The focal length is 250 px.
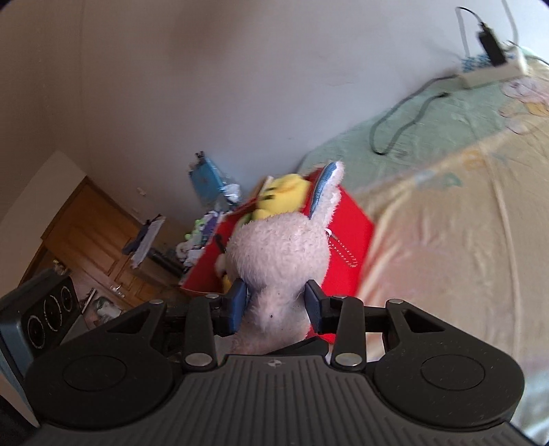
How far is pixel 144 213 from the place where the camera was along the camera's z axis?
223.7 centimetres

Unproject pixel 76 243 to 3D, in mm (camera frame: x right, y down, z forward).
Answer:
(-2187, 234, 2161)

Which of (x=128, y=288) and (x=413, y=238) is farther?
(x=128, y=288)

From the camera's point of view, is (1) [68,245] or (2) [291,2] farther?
(1) [68,245]

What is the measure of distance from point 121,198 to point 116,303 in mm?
1141

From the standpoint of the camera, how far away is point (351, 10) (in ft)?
1.401

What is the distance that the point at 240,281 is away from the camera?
134 millimetres

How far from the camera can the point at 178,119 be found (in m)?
1.000

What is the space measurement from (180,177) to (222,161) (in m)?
0.410

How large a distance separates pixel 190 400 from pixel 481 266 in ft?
0.907

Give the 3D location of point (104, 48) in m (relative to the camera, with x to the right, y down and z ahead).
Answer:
(-0.784, -0.794, 0.765)

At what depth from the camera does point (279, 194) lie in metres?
0.295

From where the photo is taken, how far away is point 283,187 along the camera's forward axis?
0.296 m

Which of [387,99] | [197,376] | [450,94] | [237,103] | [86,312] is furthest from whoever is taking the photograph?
[86,312]

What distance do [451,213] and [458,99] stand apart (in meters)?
0.296

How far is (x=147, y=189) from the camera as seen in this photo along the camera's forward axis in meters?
1.757

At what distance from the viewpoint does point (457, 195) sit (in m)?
0.275

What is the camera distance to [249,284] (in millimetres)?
135

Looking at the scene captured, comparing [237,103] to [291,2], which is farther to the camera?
[237,103]

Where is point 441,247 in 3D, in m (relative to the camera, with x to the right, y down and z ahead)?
(0.194, 0.030, 0.254)

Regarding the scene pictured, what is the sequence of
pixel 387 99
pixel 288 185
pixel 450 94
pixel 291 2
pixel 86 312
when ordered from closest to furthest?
pixel 288 185 < pixel 450 94 < pixel 291 2 < pixel 387 99 < pixel 86 312

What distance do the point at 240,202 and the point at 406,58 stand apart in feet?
2.808

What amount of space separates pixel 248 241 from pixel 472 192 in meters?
0.294
